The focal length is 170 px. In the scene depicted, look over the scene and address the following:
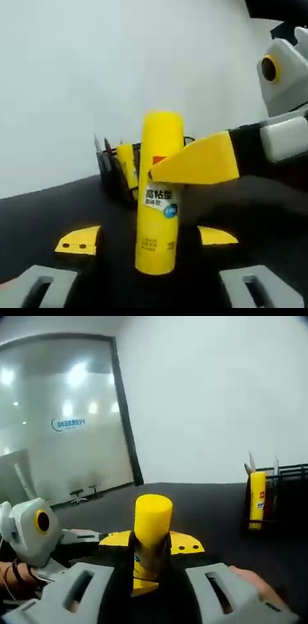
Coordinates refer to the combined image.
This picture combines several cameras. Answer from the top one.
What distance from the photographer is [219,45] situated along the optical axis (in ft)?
3.33

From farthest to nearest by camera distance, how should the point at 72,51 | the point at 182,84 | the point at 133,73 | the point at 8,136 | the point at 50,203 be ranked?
1. the point at 182,84
2. the point at 133,73
3. the point at 72,51
4. the point at 8,136
5. the point at 50,203

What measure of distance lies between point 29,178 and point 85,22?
2.143 ft

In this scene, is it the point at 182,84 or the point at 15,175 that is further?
the point at 182,84

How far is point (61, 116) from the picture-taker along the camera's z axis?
52.1cm

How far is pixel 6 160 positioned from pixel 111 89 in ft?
1.53

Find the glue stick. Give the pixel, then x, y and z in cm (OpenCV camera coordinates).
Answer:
(159,192), at (0.3, 2.3, 10.2)

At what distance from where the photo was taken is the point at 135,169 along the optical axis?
31.5 centimetres

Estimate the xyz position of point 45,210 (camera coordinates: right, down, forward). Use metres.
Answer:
(-0.234, 0.125, 0.309)

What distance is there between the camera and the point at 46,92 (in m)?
0.48

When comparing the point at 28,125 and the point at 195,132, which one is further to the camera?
the point at 195,132

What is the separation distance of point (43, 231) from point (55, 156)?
1.139ft

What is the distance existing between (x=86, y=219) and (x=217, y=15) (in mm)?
1628

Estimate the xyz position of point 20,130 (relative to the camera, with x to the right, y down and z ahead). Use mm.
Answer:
(-434, -75, 437)

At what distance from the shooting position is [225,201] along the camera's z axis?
261 millimetres

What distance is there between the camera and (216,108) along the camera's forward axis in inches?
38.82

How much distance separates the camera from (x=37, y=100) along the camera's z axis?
0.47 meters

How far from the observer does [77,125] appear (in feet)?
1.83

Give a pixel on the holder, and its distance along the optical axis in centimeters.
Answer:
(121, 166), 30.5 centimeters
